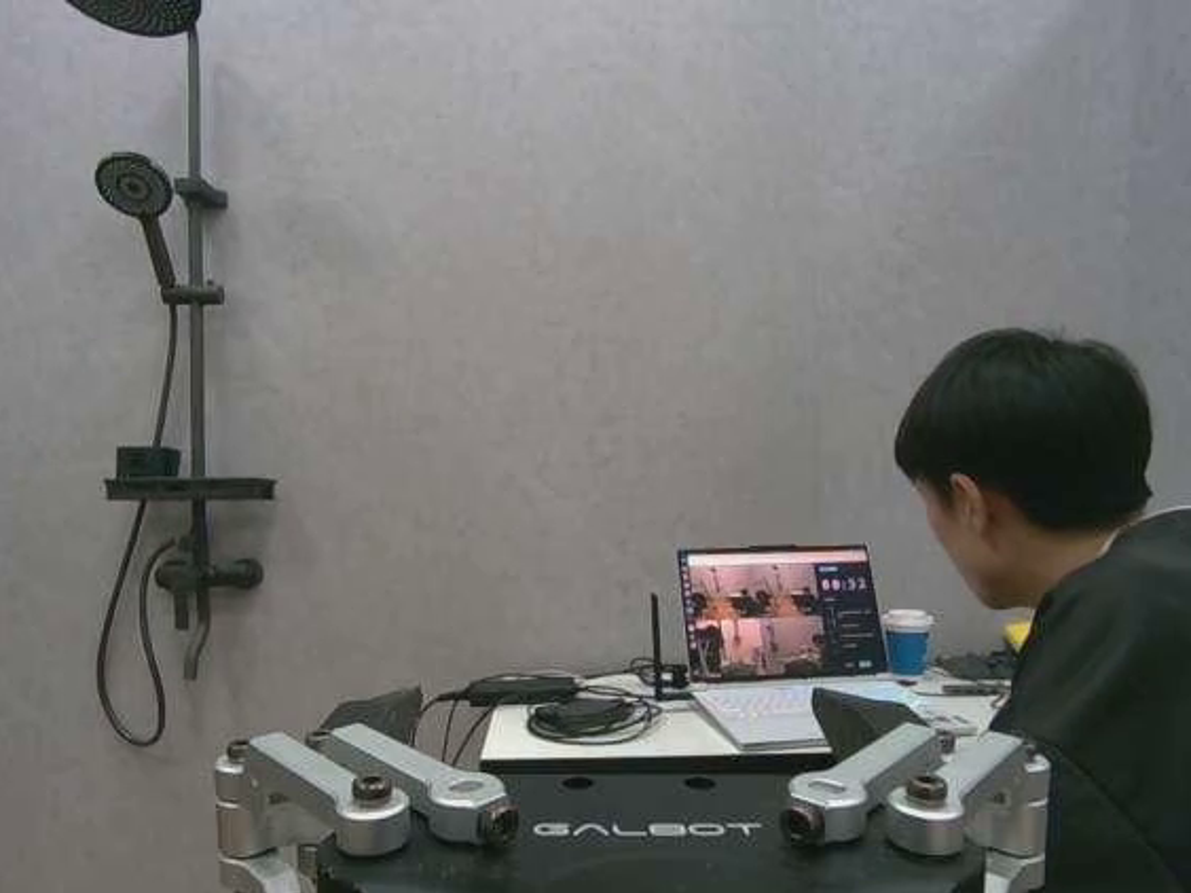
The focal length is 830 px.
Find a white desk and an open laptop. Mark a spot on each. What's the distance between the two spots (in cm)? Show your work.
White desk: pixel (548, 745), depth ≈ 114.4 cm
Open laptop: pixel (777, 638), depth ≈ 137.5 cm
Difference across the image ≈ 38.8 cm
Depth difference = 137.5 - 114.4 = 23.1 cm
Distance = √(difference across the image² + depth difference²) = √(38.8² + 23.1²) = 45.2 cm
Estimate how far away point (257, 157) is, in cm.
157.9
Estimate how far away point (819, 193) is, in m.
1.606
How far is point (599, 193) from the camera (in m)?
1.596
